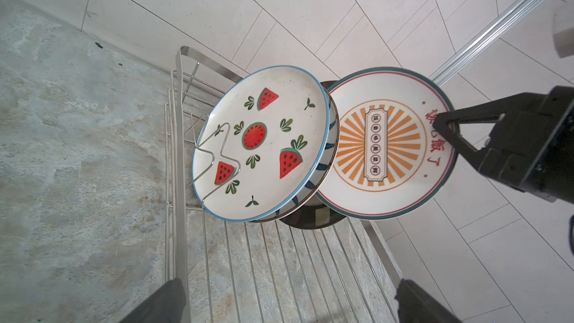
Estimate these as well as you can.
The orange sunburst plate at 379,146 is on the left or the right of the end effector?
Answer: Right, that's it.
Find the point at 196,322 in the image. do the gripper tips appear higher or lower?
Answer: The gripper tips are higher in the image.
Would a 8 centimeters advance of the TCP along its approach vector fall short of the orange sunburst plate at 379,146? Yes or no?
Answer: Yes
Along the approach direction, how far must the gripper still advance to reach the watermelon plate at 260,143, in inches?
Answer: Roughly 8.3 inches ahead of the tips.
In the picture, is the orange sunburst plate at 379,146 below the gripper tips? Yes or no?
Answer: No.
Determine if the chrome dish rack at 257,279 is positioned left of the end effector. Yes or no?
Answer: Yes
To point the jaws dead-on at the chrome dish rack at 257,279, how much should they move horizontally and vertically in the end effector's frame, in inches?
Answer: To line the gripper up with the chrome dish rack at 257,279 in its own frame, it should move 1.6 inches to the left and 7.1 inches down.
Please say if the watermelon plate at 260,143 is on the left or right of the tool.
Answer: I'd say left.
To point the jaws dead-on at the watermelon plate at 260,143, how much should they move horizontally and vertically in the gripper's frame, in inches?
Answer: The gripper should go 1.4 inches to the left and 1.0 inches down.
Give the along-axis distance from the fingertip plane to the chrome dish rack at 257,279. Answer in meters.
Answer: Approx. 0.145 meters.
